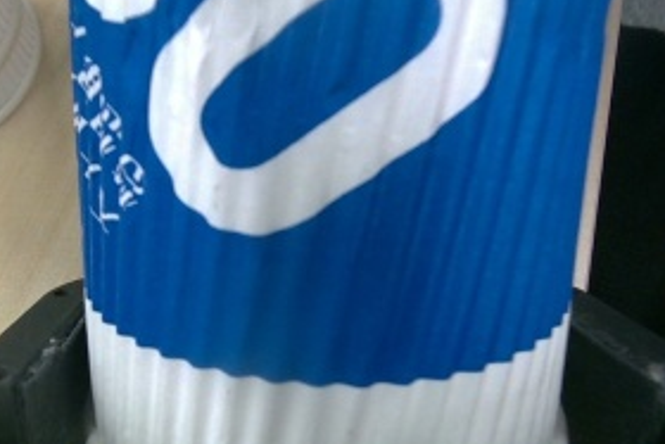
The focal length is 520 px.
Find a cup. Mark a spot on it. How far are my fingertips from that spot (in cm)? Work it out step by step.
Where the fingertips would meet: at (303, 305), depth ≈ 11.4 cm
Cup: at (333, 131), depth ≈ 4.4 cm
Ahead = object depth − fingertip depth = 4.4 − 11.4 = -7.0 cm
Right of the fingertips ≈ -0.3 cm
Down from the fingertips ≈ -1.9 cm
Distance = √(ahead² + right² + down²) = √((-7.0)² + (-0.3)² + (-1.9)²) = 7.3 cm
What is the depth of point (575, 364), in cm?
7.2
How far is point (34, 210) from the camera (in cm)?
15.9
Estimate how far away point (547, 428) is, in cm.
6.4
